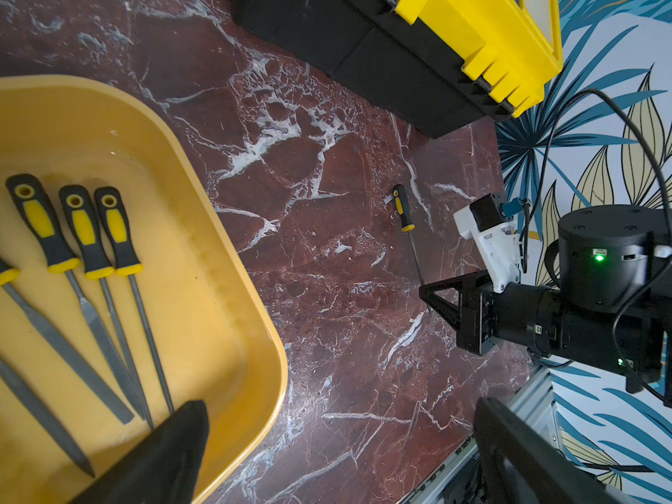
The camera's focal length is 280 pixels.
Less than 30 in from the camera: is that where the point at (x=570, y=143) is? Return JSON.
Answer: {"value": true}
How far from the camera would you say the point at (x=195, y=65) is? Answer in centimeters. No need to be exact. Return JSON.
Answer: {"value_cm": 27}
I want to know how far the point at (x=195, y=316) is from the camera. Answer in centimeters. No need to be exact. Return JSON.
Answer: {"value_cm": 24}
